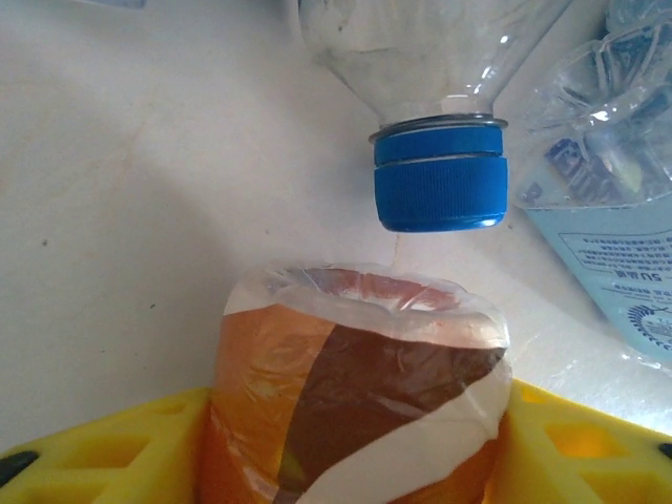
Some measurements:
Query: distance camera the brown-and-orange bottle at pixel (x=357, y=358)
Answer in m.
Result: 0.068 m
Query: Need depth of the spot at (x=329, y=140) from the camera. Answer in m.
Result: 0.115 m
Query: Measure the straight-line distance from the spot at (x=329, y=140) to the spot at (x=272, y=60). Answer in m.
Result: 0.025 m
Query: What's the distance to the spot at (x=79, y=161) from the camera position? Answer in m.
Result: 0.094 m
Query: If I'm looking through this camera, how far away is the spot at (x=429, y=194)? Answer in m.
Result: 0.086 m
Query: Quick one: depth of the spot at (x=519, y=108)? Answer in m.
Result: 0.137 m
Query: Please estimate how far the brown-and-orange bottle at pixel (x=357, y=358) lies from the spot at (x=79, y=161). Answer in m.
Result: 0.078 m
Query: Estimate depth: the spot at (x=70, y=96). Answer in m.
Result: 0.092 m
